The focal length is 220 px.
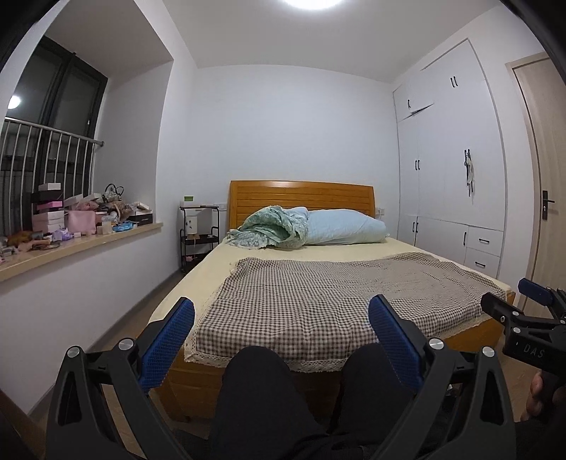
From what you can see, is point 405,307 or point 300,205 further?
point 300,205

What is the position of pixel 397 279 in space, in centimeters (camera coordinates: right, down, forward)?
(60.3, 21.0, 99.6)

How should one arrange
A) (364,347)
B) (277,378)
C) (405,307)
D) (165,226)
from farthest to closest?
(165,226), (405,307), (364,347), (277,378)

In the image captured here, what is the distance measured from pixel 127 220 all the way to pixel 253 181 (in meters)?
1.459

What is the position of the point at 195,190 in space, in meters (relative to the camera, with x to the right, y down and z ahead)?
(-1.019, -0.569, 2.439)

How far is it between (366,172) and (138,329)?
2950 millimetres

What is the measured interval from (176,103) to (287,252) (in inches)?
77.47

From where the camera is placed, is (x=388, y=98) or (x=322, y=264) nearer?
(x=322, y=264)

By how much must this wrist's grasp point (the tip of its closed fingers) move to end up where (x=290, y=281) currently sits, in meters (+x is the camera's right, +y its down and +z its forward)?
(0.045, 0.159, 0.831)

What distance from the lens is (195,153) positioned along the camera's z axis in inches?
93.39

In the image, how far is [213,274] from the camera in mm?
1049

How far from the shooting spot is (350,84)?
2.398 metres

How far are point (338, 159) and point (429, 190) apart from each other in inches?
47.01

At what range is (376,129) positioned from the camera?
8.274 feet

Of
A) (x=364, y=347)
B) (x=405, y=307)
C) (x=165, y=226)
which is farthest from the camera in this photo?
(x=165, y=226)

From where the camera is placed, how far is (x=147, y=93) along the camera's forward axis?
1.527 m

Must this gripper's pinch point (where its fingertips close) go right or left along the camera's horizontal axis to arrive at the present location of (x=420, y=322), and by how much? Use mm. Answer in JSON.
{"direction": "right", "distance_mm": 469}

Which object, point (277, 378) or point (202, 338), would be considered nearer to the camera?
point (277, 378)

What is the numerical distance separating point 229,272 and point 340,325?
26.40 inches

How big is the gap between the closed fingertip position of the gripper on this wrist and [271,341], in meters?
0.480

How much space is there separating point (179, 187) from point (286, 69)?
2.092 m

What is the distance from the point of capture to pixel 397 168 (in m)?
2.631

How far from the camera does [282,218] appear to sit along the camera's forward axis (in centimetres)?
167.1

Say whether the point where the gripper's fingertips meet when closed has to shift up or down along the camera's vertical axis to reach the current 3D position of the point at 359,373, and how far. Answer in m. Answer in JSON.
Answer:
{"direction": "down", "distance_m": 0.267}

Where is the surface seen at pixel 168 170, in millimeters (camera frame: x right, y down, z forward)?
(-1127, -683, 1912)

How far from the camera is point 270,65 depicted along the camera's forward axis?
228.5 cm

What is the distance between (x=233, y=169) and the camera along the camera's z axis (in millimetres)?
2456
